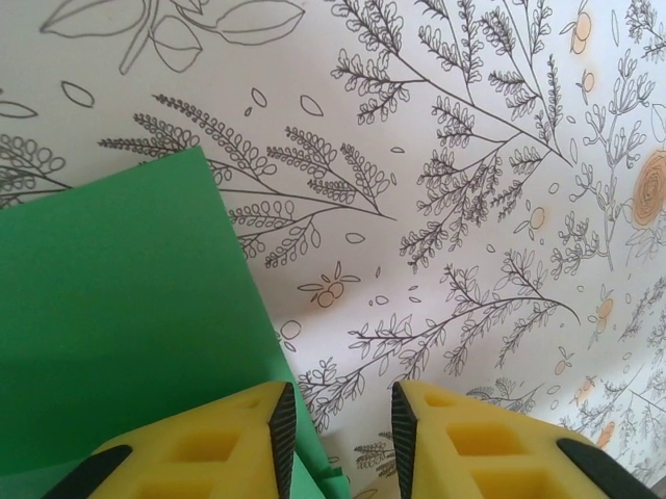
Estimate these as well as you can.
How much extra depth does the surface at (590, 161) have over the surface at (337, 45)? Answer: 7.2 cm
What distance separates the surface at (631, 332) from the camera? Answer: 24.0 cm
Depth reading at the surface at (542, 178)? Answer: 15.3 cm
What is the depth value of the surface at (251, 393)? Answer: 8.2 cm
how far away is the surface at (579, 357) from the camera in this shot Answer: 21.0 cm
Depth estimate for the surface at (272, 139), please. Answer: 9.4 cm
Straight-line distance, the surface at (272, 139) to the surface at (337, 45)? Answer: 2.8 cm
